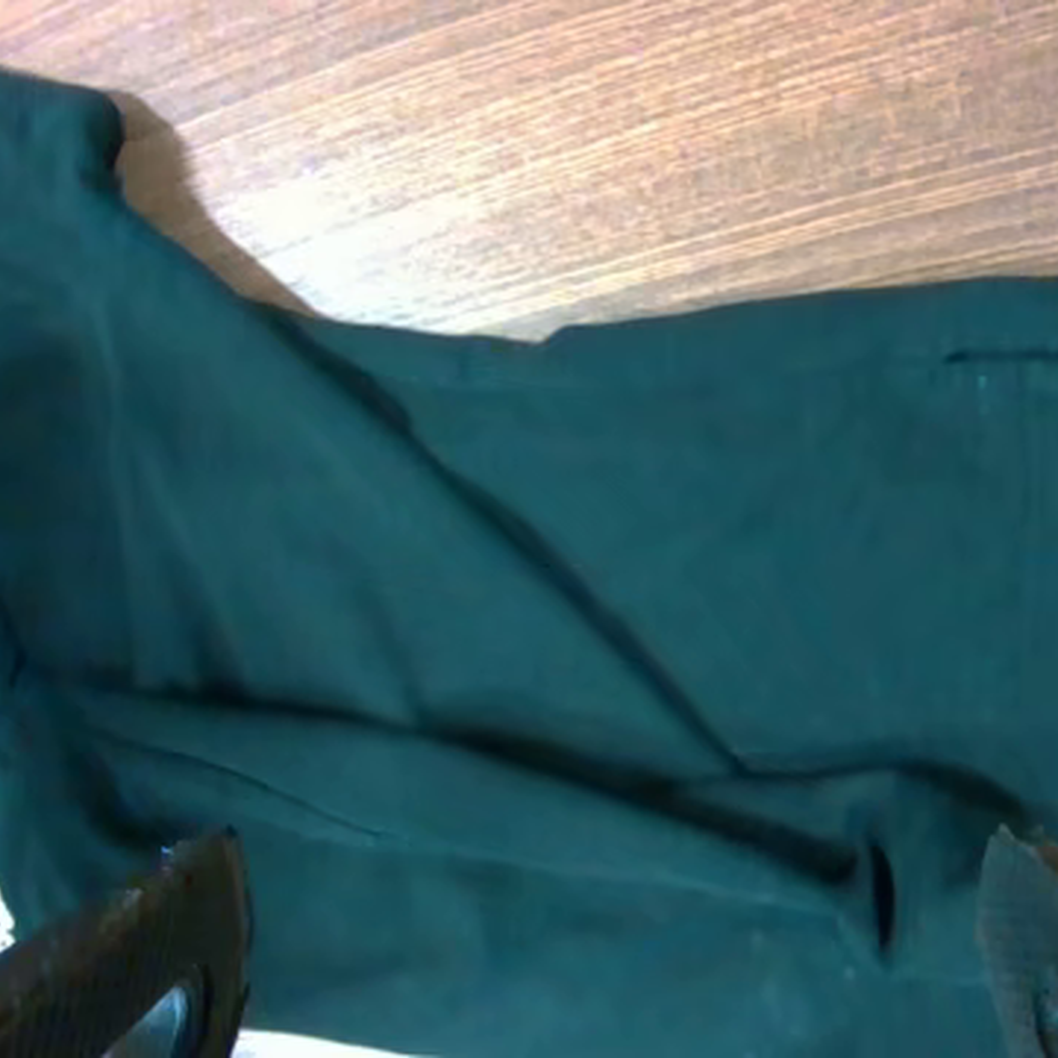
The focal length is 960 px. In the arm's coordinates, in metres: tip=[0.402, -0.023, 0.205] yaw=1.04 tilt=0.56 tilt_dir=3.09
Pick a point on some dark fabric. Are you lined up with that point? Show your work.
Dark fabric: at (574, 621)
Where the gripper would land: (829, 681)
Gap right in the image ≈ -0.086 m
Gap up in the image ≈ 0.018 m
Image right, in the arm's axes = (cos(yaw), sin(yaw)) = (cos(1.04), sin(1.04)) = (0.506, 0.862)
Image up, in the arm's axes = (-sin(yaw), cos(yaw)) = (-0.862, 0.506)
Move = gap right × image right + gap up × image up = -0.086 × (0.506, 0.862) + 0.018 × (-0.862, 0.506) = (-0.059, -0.065) m
Goal = tip + move = (0.402, -0.023) + (-0.059, -0.065) = (0.343, -0.088) m
Distance to move = √((-0.059)² + (-0.065)²) = 0.088 m
Lined up (within 0.02 m)? 0.088 ≥ 0.02, so no
